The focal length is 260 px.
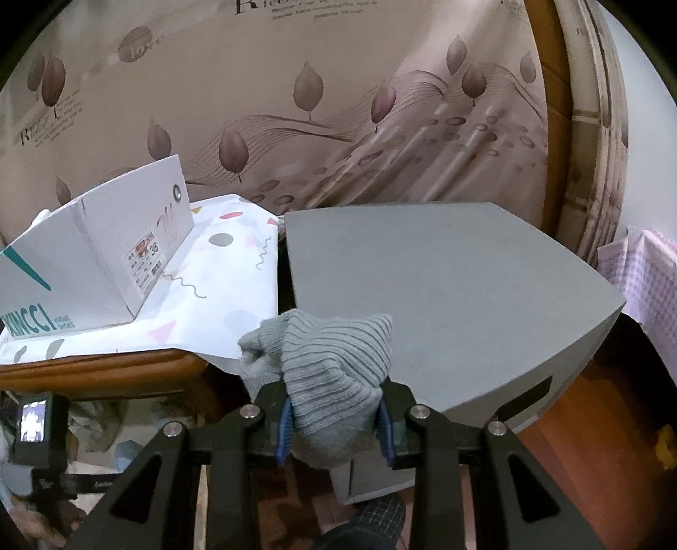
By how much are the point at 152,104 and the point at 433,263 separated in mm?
538

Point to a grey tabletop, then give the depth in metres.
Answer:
(444, 275), 0.271 metres

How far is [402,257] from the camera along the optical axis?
30.1cm

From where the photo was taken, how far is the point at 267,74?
0.312m

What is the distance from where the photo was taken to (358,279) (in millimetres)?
266

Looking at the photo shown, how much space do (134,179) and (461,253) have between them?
0.388 meters

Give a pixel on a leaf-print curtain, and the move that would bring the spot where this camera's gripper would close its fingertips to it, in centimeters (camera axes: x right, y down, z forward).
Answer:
(317, 106), offset (-2.8, -35.7, 23.6)

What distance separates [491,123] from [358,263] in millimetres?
467

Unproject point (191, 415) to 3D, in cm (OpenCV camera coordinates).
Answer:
(-20.2, 17.5, 30.0)

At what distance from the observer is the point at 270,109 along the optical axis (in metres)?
0.358

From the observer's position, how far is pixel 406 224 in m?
0.384

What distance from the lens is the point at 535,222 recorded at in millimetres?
557

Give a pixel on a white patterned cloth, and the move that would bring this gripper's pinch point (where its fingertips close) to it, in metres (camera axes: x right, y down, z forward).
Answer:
(229,270), offset (-0.106, -0.058, 0.118)

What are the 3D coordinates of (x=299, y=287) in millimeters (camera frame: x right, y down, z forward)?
(-34, -5, 259)

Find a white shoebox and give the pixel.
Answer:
[97, 262]

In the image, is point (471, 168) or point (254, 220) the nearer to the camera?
point (254, 220)

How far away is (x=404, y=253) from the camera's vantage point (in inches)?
12.19

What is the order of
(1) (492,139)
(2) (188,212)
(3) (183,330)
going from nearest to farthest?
(3) (183,330)
(2) (188,212)
(1) (492,139)

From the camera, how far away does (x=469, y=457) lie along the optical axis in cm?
6.2

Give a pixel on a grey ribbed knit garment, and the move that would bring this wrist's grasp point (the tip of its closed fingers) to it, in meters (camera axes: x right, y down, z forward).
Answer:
(330, 372), offset (-0.002, -0.008, -0.039)

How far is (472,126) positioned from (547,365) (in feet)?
1.588

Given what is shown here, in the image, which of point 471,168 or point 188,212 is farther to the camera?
point 471,168
